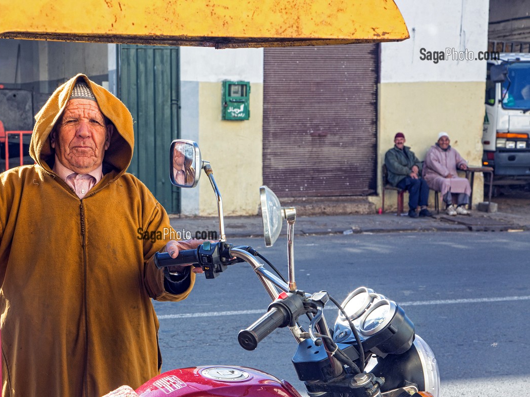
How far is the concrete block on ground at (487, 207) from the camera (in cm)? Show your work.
Edge pixels: (476, 206), (497, 208)
Physical size ≈ 38.5 cm
Size in the image = √((497 − 476)² + (208 − 206)²) = 21 px
Focal length ≈ 780 px
Depth = focal length × physical size / size in the image = 780 × 38.5 / 21 = 1430.0 cm
